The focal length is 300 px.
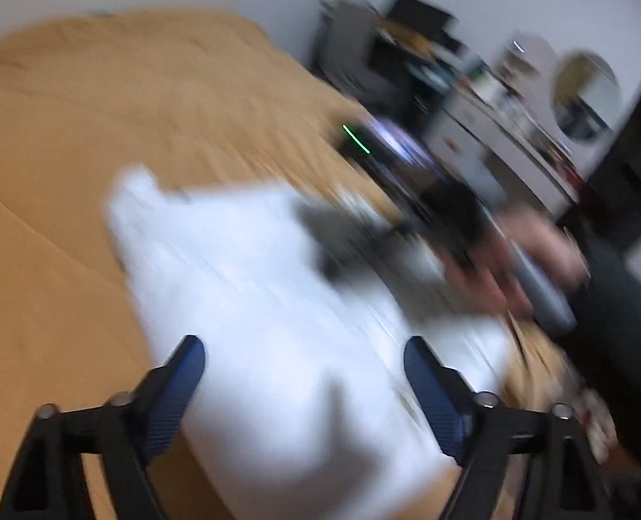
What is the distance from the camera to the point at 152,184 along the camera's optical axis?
0.344 meters

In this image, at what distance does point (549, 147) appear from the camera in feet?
3.974

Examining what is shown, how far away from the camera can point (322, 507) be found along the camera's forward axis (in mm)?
180

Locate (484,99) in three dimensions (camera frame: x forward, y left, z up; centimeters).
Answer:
(136.2, -98.8, 93.9)

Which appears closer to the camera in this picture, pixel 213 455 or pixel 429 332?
pixel 213 455

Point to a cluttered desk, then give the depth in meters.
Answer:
(491,129), 1.324 meters

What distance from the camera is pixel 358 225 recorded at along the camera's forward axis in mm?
422

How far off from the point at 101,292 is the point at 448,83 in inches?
72.80

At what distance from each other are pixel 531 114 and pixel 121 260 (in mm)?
1942

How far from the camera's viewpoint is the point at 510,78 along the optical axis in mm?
1258

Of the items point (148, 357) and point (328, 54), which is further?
point (328, 54)

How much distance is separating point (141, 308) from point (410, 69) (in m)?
1.879

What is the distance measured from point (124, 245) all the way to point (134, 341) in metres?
0.111

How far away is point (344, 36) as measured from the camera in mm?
1407

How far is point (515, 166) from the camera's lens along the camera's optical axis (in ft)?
4.261

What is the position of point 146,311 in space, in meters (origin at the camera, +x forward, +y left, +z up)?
(0.242, 0.164, -0.050)

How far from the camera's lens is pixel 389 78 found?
1593 mm

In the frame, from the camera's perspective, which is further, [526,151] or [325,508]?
[526,151]
